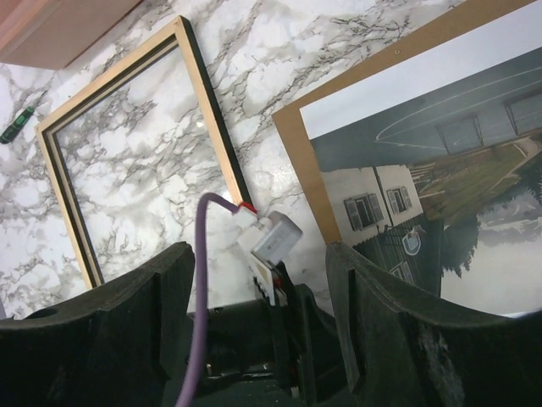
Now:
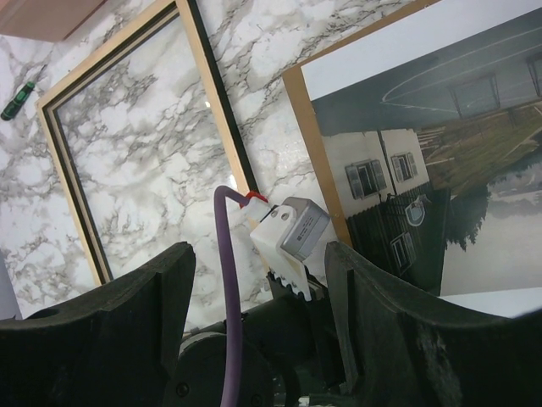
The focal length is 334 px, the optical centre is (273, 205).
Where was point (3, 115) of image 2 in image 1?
[2, 139]
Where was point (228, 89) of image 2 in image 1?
[224, 115]
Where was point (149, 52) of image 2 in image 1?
[148, 79]
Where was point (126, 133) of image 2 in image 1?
[125, 156]
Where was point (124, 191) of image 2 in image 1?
[122, 211]
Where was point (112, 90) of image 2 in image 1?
[111, 115]
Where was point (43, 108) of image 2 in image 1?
[43, 131]
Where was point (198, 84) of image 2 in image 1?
[196, 110]
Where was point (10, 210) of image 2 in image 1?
[5, 232]
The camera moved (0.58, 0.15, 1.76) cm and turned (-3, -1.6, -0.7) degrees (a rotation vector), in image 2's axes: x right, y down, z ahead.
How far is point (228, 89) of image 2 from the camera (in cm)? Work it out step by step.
Same point in image 1: (224, 115)
Lens distortion: small
Without the rotation = (224, 115) rotated by (3, 1.6, 0.7) degrees = (234, 96)
Shift in y = 96 − 89 = 7 px, too small to triangulate
Depth by eye ≈ 39.5 cm
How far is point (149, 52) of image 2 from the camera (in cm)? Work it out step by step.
Same point in image 1: (148, 79)
Lens distortion: small
Without the rotation = (148, 79) rotated by (3, 1.6, 0.7) degrees = (158, 58)
Shift in x = 158 − 149 = 9 px, too small to triangulate
Depth by eye ≈ 43.8 cm
